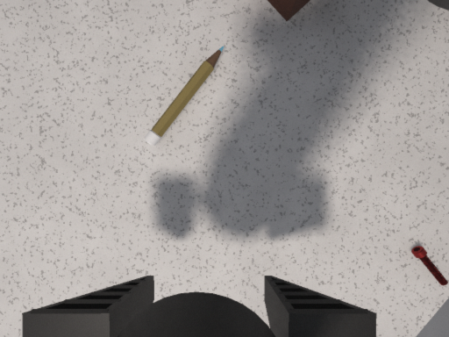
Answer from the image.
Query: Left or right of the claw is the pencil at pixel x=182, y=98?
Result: Left.
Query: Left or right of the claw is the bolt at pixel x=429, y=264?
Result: Right.
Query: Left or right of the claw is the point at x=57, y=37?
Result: Left.
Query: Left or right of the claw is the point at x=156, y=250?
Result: Left.
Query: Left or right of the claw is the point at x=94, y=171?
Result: Left.
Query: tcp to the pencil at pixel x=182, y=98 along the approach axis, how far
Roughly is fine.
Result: 5 centimeters.
